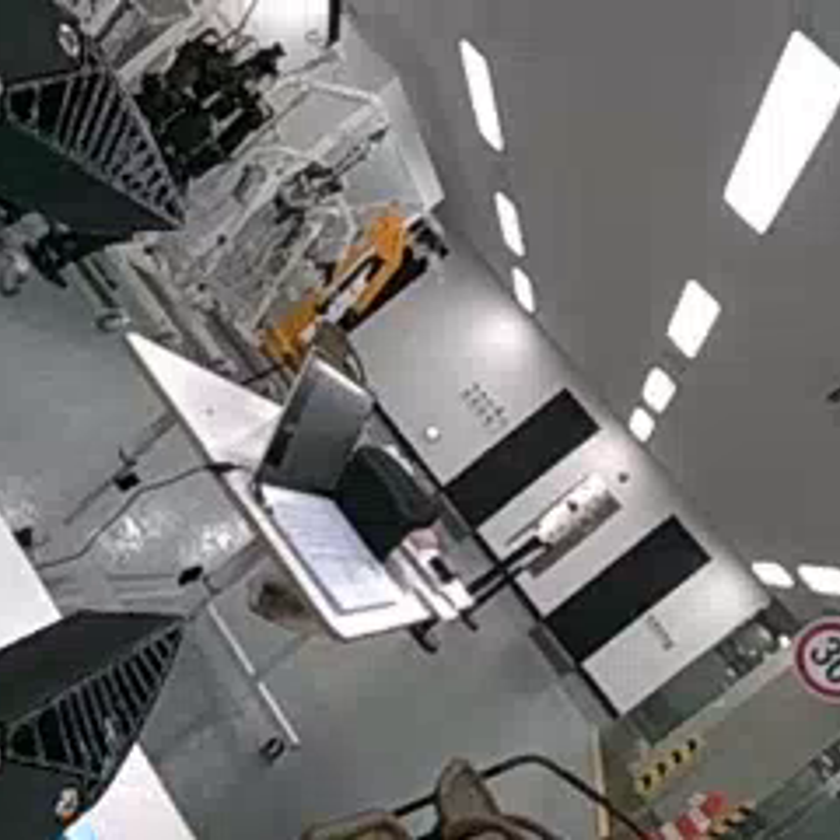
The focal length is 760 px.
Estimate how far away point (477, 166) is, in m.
6.859
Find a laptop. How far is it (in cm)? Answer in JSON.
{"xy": [330, 404], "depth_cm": 131.2}
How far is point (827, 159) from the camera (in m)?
2.908
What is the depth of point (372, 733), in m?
2.956
